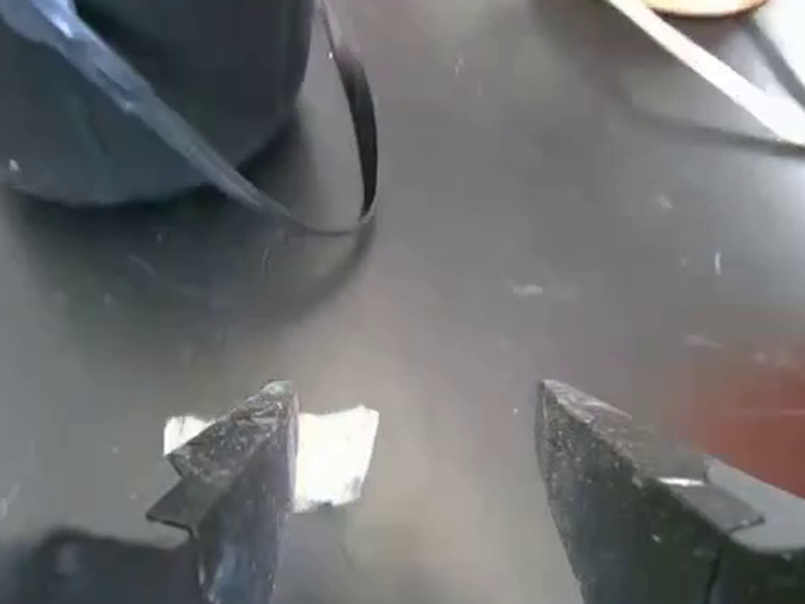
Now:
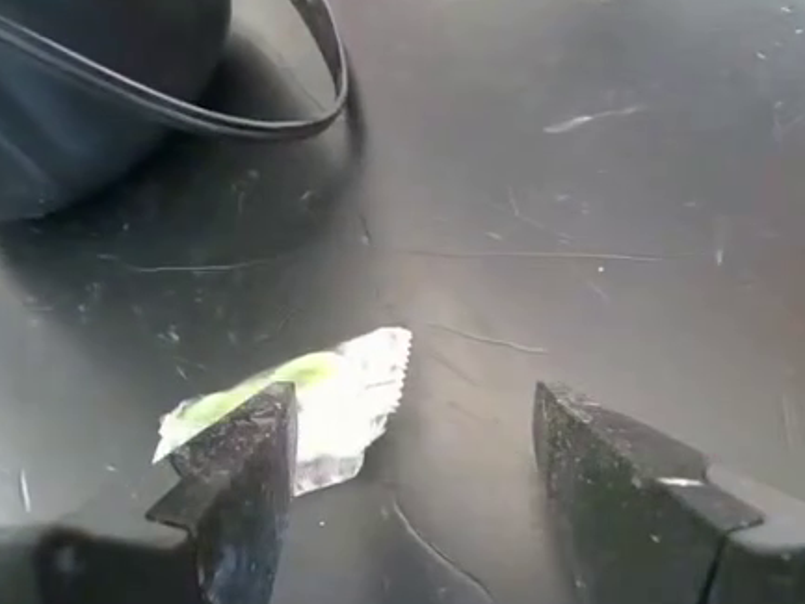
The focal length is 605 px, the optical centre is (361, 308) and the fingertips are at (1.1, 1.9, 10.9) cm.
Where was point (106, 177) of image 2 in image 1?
[162, 200]
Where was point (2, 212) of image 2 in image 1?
[46, 191]
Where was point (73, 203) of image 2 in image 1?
[119, 205]
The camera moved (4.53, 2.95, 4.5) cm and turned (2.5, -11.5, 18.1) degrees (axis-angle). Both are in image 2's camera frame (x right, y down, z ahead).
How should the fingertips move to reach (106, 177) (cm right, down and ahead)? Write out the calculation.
Match in image 1: (162, 200)
Lens distortion: small
With the camera's turn undone = (162, 200) rotated by (-2.5, 11.5, -18.1) degrees = (271, 276)
Shift in x = 271 - 106 = 165 px
Pixels from centre = 271 - 361 = -90 px
Depth = (focal length · move right - pixels from centre · move ahead) / shift = (605 · 4.53 - (-90) · 4.5) / 165 = (2740.65 - (-405)) / 165 = 3145.65 / 165 = 19.1 cm
Right of the camera = (x - centre x) · depth / focal length = (106 - 361) · 19.1 / 605 = -8.1 cm
Down from the camera = (y - centre y) · depth / focal length = (177 - 308) · 19.1 / 605 = -4.1 cm
Offset = (right, down, depth) - fingertips = (-8.1, -4.1, 19.1) - (1.1, 1.9, 10.9) = (-9.2, -6.0, 8.2) cm
Between the fingers? no
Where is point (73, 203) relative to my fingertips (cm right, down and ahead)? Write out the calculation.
Match in image 1: (119, 205)
Lens distortion: small
With the camera's turn undone = (119, 205) rotated by (-2.5, 11.5, -18.1) degrees = (236, 294)
Shift in x = 236 - 73 = 163 px
Pixels from centre = 236 - 361 = -125 px
Depth = (focal length · move right - pixels from centre · move ahead) / shift = (605 · 4.53 - (-125) · 4.5) / 163 = (2740.65 - (-562.5)) / 163 = 3303.15 / 163 = 20.3 cm
Right of the camera = (x - centre x) · depth / focal length = (73 - 361) · 20.3 / 605 = -9.7 cm
Down from the camera = (y - centre y) · depth / focal length = (203 - 308) · 20.3 / 605 = -3.5 cm
Offset = (right, down, depth) - fingertips = (-9.7, -3.5, 20.3) - (1.1, 1.9, 10.9) = (-10.8, -5.4, 9.4) cm
Between the fingers? no
